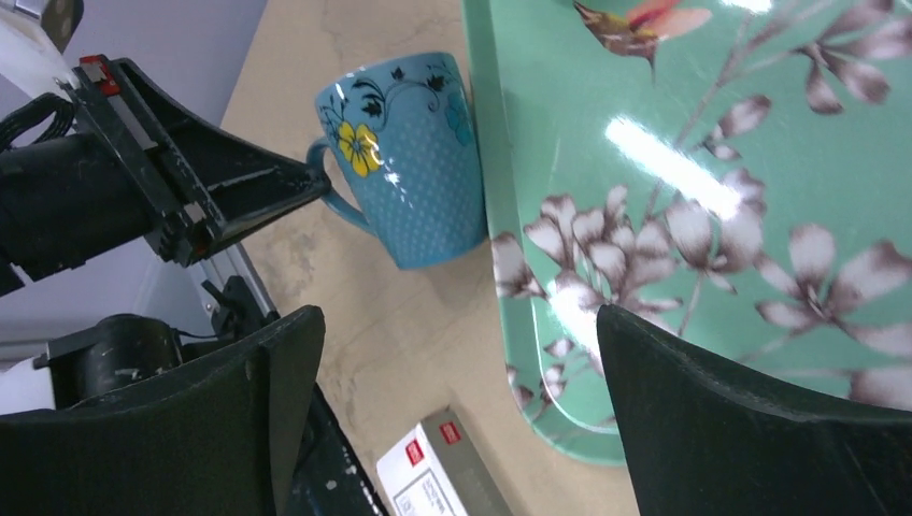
Keeping the camera still, which direction would the floral tray at pixel [692, 120] have to move to be centred left-to-right in the image? Choose left or right.
(1) right (2) left
2
which way does the small box at pixel [431, 472] move in the image to get to the mug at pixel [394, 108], up or down?
(1) up (2) down
1
Which horizontal side of the mug does the robot's hand occupy in the photo?
(1) left (2) right
2
Would a person carrying the floral tray at pixel [692, 120] over to the small box at pixel [431, 472] have to move it toward the right or the left side of the photo?
(1) right (2) left
2
